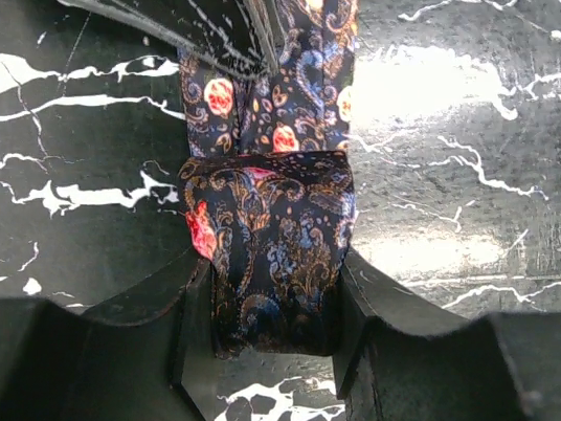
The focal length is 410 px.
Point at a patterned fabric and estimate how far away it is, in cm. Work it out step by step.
Pixel: (270, 216)
Edge pixels: (266, 155), (273, 349)
Size in pixels = √((273 − 266)² + (349 − 155)²) = 194 px
Actual size ≈ 5.4 cm
Depth = focal length × actual size / size in pixels = 410 × 5.4 / 194 = 11.4 cm
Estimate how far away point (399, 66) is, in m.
0.15
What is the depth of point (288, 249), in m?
0.11
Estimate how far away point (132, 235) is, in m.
0.15
